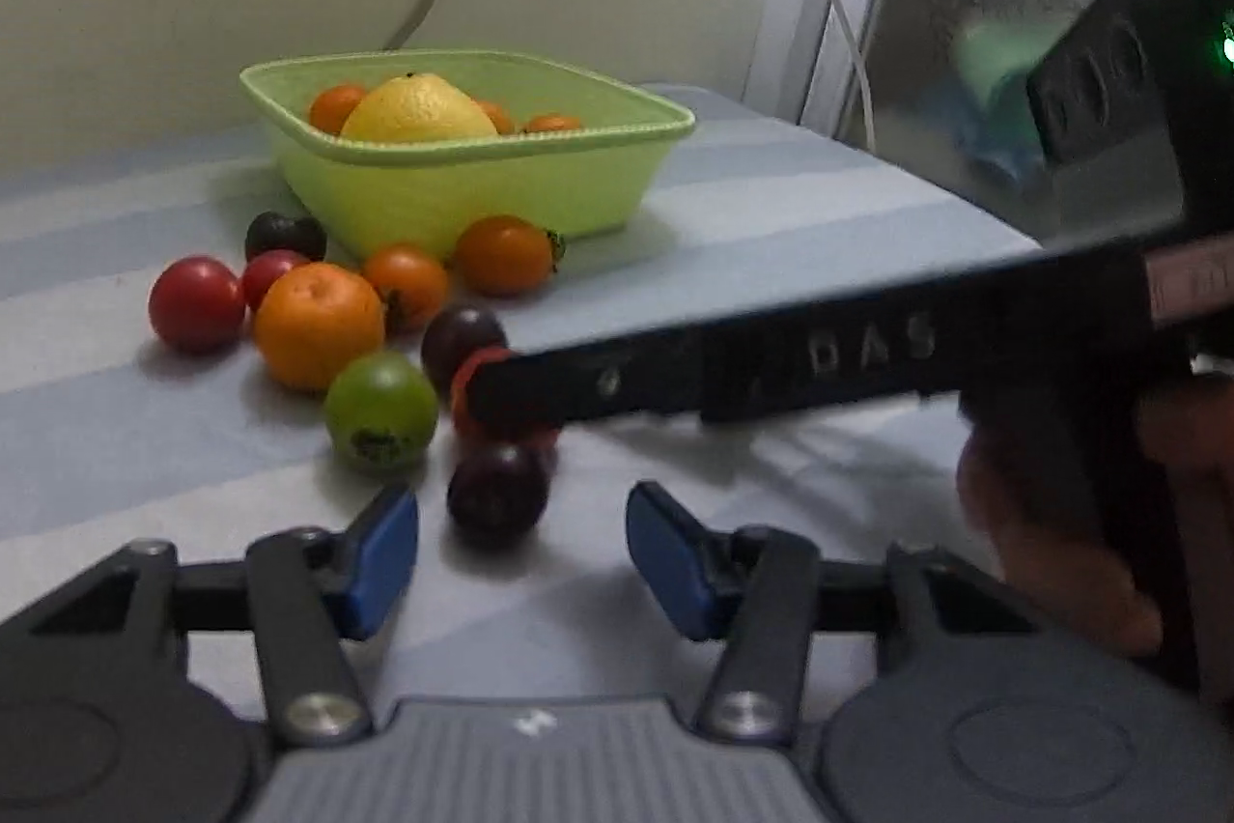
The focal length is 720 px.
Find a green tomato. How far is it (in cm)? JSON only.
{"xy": [380, 403], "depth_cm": 17.1}
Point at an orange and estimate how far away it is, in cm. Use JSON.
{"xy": [322, 316], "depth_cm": 19.3}
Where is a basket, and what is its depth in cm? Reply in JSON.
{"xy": [563, 181], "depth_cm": 27.7}
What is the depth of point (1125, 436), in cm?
9.4
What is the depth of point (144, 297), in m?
0.239
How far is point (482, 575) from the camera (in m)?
0.163
